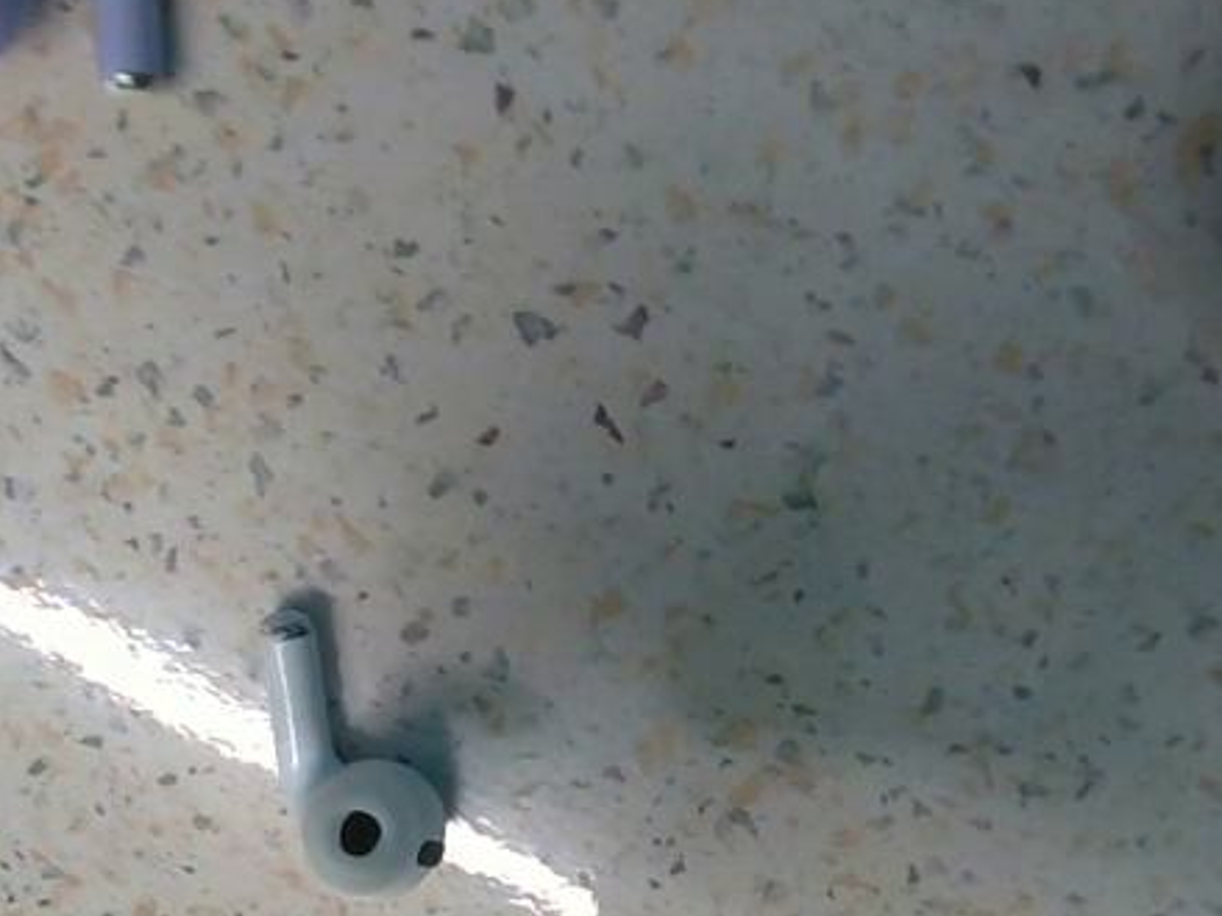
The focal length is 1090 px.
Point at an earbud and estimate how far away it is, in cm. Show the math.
Pixel: (371, 817)
Edges: (268, 683), (414, 883)
Span in pixels = sqrt((414 - 268)**2 + (883 - 683)**2) = 248 px
Actual span ~ 2.8 cm
Depth = focal length * actual span / span in pixels = 1090 * 2.8 / 248 = 12.3 cm
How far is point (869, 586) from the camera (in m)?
0.112
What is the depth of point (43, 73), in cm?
10.6
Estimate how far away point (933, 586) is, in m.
0.111
